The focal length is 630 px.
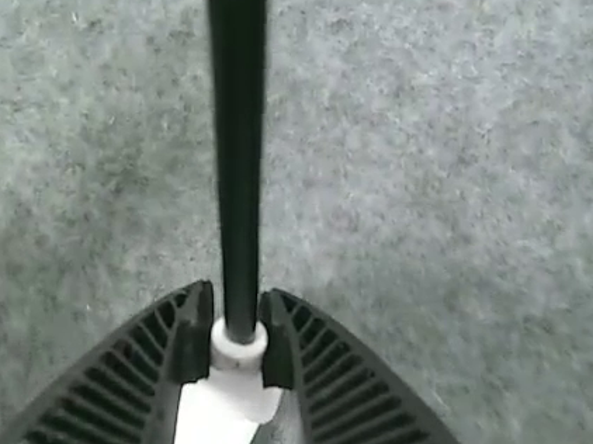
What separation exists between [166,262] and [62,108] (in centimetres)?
6.1

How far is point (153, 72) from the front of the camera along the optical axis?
0.654 ft

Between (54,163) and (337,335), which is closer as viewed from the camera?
(337,335)

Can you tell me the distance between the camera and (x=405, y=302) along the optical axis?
17.8 centimetres

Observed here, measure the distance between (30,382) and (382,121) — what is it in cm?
12.7

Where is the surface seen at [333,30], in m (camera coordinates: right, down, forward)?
(0.012, -0.061, 0.200)

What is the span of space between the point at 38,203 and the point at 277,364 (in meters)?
0.111

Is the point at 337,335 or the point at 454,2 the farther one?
the point at 454,2

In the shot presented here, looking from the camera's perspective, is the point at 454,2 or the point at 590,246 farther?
the point at 454,2

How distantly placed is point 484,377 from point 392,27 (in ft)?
0.354

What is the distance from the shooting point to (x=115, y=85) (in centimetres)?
19.9

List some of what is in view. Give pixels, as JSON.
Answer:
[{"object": "white plug", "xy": [218, 416]}]

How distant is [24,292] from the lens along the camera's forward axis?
0.184m

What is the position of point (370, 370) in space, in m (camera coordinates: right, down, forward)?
(0.012, 0.024, 0.104)

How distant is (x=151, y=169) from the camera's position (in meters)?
0.191

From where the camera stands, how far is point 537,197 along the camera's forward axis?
0.600ft

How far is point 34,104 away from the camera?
0.199 meters

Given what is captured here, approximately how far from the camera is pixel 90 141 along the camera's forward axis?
195mm
